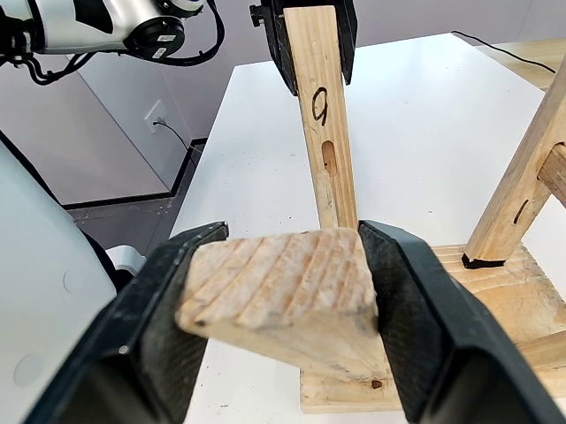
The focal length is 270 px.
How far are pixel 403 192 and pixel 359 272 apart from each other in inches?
13.60

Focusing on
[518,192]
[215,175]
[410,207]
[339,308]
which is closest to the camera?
[339,308]

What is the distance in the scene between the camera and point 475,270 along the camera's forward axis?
0.881ft

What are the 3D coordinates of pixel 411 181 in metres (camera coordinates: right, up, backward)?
(0.179, 0.057, -0.390)

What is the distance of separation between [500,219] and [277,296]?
9.72 inches

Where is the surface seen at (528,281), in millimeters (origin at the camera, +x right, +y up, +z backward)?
(227, -57, -253)

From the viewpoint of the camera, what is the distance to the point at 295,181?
0.436m

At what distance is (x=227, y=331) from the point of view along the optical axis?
65 mm

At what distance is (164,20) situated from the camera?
0.299 m

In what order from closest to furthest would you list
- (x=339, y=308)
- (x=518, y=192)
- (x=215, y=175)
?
(x=339, y=308) → (x=518, y=192) → (x=215, y=175)

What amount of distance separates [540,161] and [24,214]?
0.415 metres

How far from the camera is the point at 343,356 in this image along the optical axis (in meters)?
0.083

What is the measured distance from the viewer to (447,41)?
743 mm

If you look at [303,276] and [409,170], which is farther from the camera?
[409,170]

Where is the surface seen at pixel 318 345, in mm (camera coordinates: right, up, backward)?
(9, -35, -75)

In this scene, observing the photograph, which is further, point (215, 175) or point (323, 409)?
point (215, 175)

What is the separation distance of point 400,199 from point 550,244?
6.40 inches

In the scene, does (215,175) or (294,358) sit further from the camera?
(215,175)

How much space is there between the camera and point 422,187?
1.239 ft

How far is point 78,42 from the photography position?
28.3 cm

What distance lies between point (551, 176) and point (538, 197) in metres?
0.034

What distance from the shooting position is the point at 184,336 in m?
0.067

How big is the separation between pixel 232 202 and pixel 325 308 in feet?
1.252
